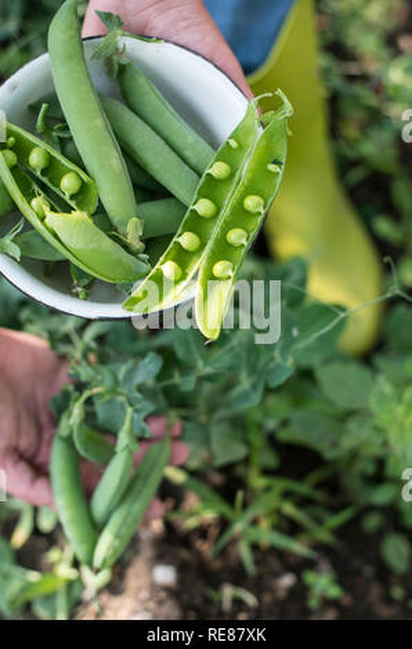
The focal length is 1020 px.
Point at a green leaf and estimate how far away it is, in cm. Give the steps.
Position in the image: (277, 540)
Edge pixels: (245, 530), (315, 554)
Span in pixels = √((315 - 245)² + (554 - 530)²) = 74 px
Real span ≈ 4.5 cm
Depth = focal length × real span / span in pixels = 1020 × 4.5 / 74 = 62.0 cm
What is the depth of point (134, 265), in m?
0.426
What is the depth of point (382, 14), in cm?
82.6
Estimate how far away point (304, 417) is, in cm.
62.4
